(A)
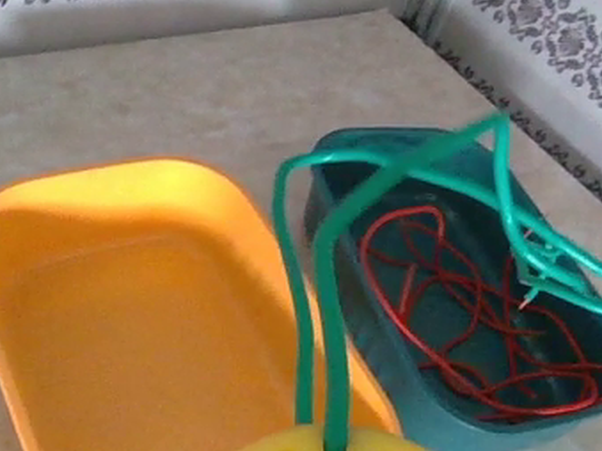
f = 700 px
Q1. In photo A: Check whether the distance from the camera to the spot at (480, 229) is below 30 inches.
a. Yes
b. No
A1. a

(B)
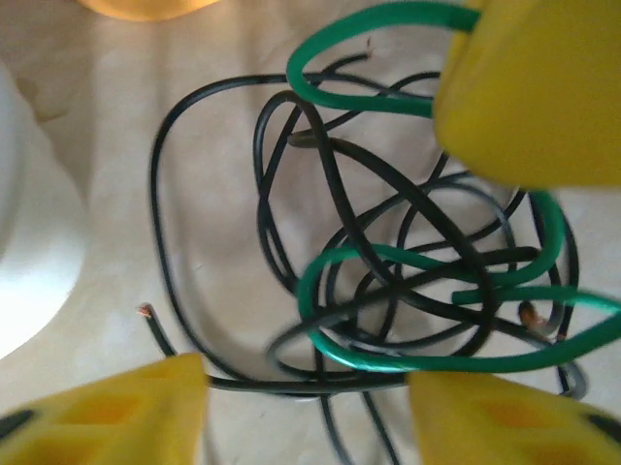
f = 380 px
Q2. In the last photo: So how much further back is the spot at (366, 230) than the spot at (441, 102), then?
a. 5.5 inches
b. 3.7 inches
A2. b

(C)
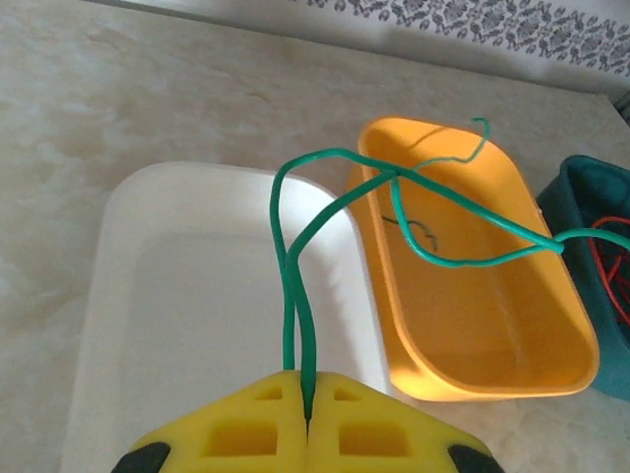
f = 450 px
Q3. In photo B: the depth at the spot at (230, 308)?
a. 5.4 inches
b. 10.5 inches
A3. a

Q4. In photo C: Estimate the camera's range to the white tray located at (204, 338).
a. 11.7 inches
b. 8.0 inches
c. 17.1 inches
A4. a

